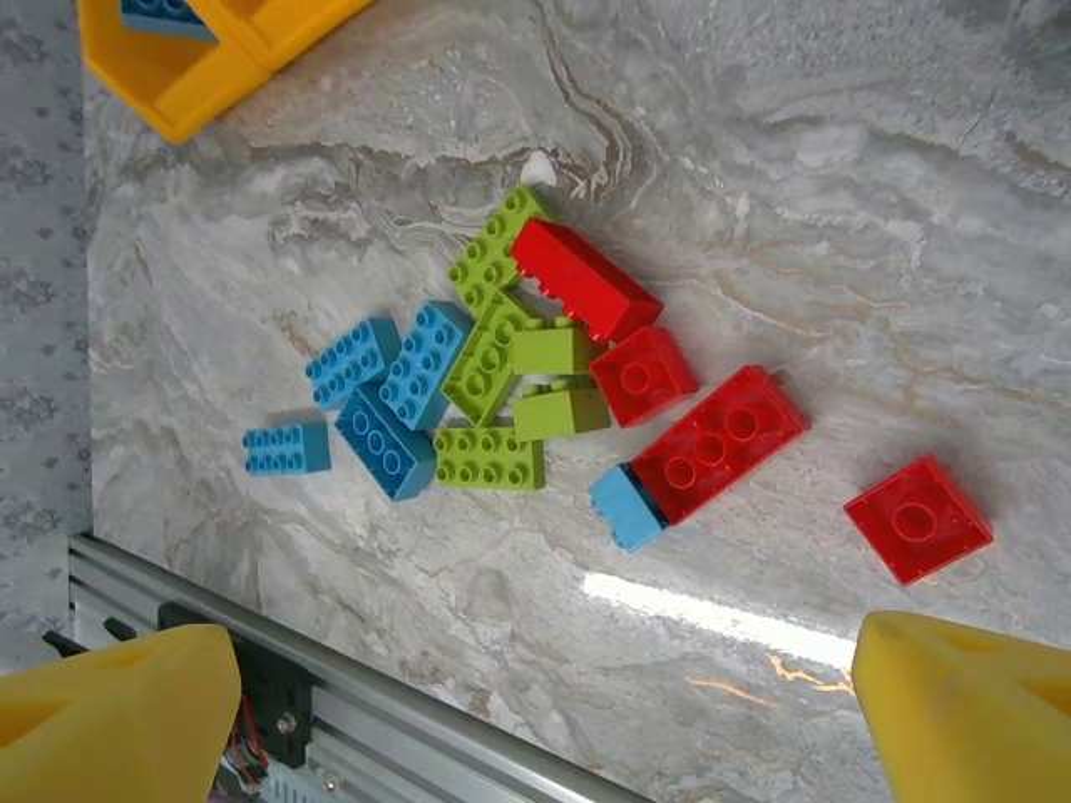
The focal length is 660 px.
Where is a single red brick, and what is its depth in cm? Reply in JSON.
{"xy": [917, 519], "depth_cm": 21.3}
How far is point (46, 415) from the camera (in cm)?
65.5
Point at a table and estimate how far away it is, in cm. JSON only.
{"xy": [837, 201], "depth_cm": 24.1}
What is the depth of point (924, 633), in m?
0.081
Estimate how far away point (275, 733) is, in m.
0.458
